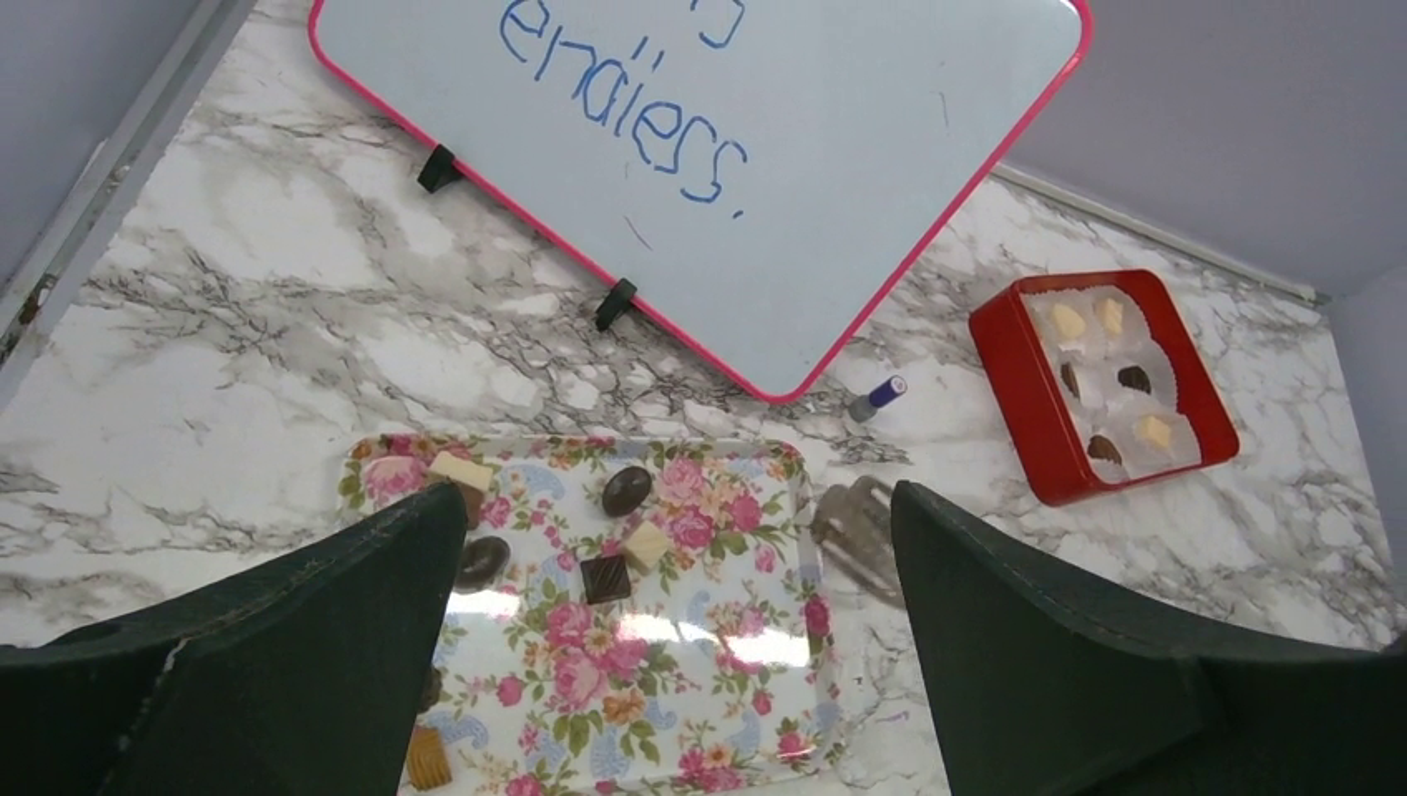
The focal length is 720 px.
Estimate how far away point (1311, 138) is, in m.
0.67
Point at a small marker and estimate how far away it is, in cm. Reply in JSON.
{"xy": [866, 405], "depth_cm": 53.8}
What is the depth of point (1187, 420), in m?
0.64
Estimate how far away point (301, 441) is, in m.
0.42
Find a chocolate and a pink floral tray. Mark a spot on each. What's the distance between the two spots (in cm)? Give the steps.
Chocolate: pixel (628, 488), depth ≈ 44.8 cm
Pink floral tray: pixel (657, 692), depth ≈ 42.9 cm
Gap across the image ≈ 12.2 cm
Depth gap = 44.8 − 42.9 = 1.9 cm
Total distance = √(gap across the image² + depth gap²) = √(12.2² + 1.9²) = 12.3 cm
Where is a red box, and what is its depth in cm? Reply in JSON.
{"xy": [1062, 476], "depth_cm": 55.8}
